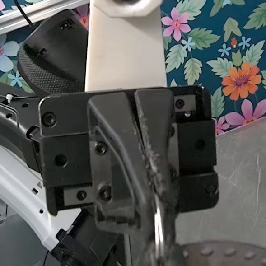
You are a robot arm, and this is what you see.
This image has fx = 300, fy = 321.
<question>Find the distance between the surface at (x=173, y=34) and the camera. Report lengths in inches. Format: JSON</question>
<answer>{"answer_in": 26.3}</answer>
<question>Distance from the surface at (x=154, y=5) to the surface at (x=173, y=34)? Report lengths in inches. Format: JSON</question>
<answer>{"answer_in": 21.5}</answer>
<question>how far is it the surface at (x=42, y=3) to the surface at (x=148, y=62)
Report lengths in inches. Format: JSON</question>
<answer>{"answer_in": 19.1}</answer>
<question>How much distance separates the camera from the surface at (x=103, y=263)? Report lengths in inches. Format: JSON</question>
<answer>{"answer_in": 18.3}</answer>
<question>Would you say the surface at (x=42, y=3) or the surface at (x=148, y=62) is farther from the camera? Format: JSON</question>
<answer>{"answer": "surface at (x=42, y=3)"}</answer>
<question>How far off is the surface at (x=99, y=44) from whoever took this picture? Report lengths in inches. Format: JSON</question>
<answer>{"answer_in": 6.7}</answer>
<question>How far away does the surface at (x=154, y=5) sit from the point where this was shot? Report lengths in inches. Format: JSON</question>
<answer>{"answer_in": 5.8}</answer>
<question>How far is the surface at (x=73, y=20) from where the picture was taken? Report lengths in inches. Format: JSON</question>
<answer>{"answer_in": 9.7}</answer>
